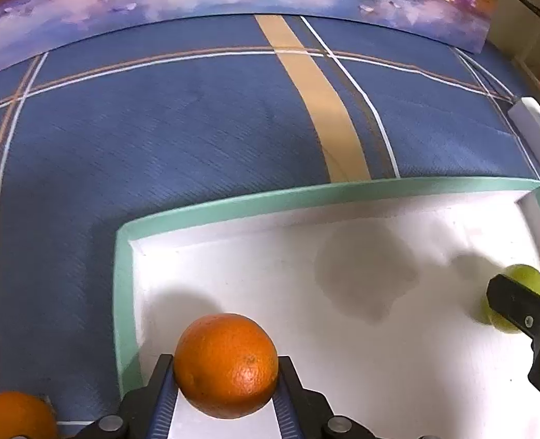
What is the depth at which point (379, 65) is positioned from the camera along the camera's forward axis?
233 millimetres

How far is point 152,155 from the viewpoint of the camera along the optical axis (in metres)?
0.161

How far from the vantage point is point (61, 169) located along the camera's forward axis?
15.2 cm

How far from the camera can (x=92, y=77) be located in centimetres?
18.9

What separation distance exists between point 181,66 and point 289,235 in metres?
0.141

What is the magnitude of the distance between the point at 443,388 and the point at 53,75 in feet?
1.088

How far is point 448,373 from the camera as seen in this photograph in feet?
0.444

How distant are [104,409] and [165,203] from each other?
0.102m

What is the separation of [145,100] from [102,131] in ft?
0.111

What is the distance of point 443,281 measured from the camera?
0.157 m

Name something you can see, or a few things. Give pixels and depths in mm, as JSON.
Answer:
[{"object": "orange", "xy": [225, 366], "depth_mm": 85}, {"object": "white tray", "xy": [125, 287], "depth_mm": 108}]

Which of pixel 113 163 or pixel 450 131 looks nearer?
pixel 113 163

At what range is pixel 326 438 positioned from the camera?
64 mm

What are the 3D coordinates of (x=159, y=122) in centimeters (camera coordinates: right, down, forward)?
(-6.1, -5.8, 17.1)

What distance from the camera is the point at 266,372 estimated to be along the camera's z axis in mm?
90

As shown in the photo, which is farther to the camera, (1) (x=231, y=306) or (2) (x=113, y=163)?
(2) (x=113, y=163)

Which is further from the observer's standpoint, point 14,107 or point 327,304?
point 14,107

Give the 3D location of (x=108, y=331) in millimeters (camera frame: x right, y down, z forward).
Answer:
(-72, 49, 122)
